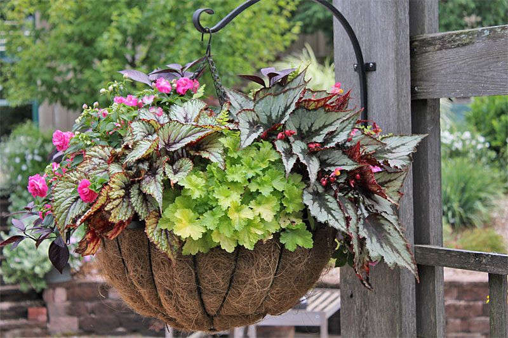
the ruffled chartreuse leaf at <296, 238> observed depth: 1.50m.
the green leaf at <313, 123> range from camera: 1.54m.
the green veined leaf at <67, 200> camera depth: 1.49m.
the hanging basket distance to camera: 1.52m.
